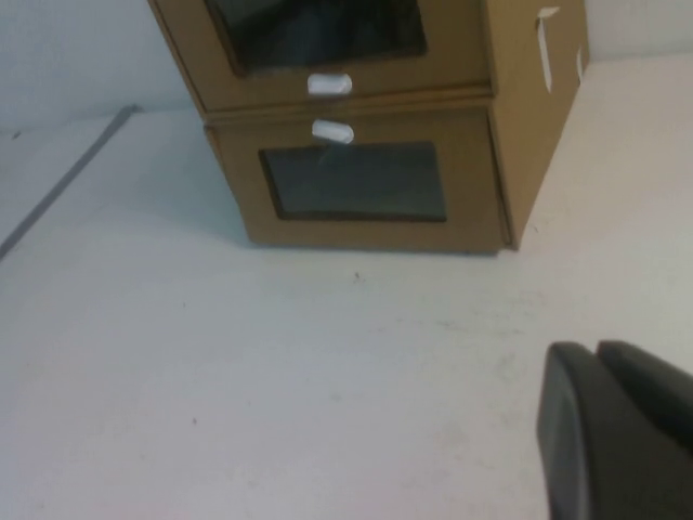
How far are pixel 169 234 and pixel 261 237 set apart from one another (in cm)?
15.8

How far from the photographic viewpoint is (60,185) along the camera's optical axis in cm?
102.0

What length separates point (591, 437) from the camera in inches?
2.61

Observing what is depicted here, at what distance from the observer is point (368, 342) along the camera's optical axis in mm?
532

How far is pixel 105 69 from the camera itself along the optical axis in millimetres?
1133

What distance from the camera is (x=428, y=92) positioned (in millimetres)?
500

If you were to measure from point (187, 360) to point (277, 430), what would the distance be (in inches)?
5.54

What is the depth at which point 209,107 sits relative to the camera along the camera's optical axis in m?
0.606

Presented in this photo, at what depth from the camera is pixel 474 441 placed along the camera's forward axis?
428 millimetres

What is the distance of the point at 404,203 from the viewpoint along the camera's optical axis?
58.3 cm

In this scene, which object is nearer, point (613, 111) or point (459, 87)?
point (459, 87)

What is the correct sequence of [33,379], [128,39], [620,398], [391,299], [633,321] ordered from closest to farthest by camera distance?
1. [620,398]
2. [633,321]
3. [391,299]
4. [33,379]
5. [128,39]

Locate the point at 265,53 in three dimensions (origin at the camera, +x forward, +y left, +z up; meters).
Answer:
(0.546, 0.060, 0.178)

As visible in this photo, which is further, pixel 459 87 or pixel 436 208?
pixel 436 208

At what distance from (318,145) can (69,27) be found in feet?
2.400

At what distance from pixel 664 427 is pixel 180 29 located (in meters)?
0.559

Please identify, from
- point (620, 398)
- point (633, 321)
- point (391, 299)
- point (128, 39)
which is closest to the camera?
point (620, 398)

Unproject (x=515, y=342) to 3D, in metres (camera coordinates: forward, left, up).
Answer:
(0.482, -0.131, -0.055)

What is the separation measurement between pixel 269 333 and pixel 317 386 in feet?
0.297

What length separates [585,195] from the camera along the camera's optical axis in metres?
0.589

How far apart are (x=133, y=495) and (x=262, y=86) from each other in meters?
0.346

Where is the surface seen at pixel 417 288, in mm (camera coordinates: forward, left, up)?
(565, -69, -18)

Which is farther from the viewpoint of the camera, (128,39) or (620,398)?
(128,39)
